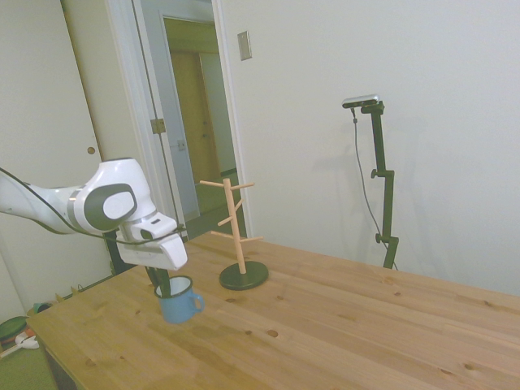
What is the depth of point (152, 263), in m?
0.728
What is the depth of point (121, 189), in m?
0.624
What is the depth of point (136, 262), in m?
0.763
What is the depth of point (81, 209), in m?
0.581
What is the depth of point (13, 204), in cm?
56.2
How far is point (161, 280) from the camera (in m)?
0.750
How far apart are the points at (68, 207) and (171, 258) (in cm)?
21.7
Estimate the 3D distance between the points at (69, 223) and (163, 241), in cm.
17.7
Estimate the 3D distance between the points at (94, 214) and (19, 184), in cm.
14.1
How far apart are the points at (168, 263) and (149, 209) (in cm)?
12.5
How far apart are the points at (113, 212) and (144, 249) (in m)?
0.156
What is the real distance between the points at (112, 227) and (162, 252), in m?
0.127
